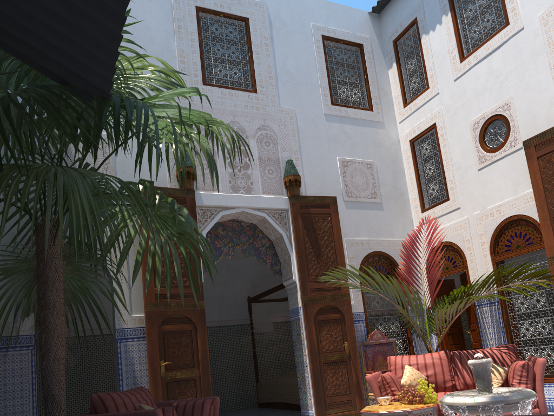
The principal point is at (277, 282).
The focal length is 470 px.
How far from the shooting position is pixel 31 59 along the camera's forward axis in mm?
2300

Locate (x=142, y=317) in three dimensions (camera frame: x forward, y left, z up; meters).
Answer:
(4.37, 1.24, -0.31)

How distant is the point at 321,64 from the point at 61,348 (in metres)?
4.69

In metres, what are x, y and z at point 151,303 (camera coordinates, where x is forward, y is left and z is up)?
(4.32, 1.14, -0.19)

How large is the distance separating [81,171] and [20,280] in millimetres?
2184

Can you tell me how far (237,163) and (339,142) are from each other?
4.66 feet

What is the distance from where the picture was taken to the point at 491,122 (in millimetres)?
4961

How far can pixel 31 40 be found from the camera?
2188mm

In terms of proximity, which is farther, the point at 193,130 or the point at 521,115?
the point at 521,115

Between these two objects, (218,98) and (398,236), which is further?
(398,236)

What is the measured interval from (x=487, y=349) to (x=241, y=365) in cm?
430

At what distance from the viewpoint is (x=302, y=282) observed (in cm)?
508

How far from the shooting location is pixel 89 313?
679 centimetres

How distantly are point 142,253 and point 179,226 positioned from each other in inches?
20.6

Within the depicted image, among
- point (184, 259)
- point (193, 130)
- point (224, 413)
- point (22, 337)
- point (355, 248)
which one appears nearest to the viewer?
point (193, 130)

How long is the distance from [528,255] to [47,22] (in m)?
7.01

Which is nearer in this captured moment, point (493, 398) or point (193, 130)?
point (493, 398)

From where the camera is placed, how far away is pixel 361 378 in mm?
5095

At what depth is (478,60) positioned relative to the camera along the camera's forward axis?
505 centimetres

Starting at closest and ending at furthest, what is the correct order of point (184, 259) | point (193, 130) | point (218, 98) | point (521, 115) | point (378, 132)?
point (193, 130) < point (184, 259) < point (521, 115) < point (218, 98) < point (378, 132)

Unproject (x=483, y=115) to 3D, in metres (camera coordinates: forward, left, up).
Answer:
(5.01, -2.19, 1.77)

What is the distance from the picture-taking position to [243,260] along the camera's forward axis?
798 centimetres

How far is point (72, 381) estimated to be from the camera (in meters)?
6.52
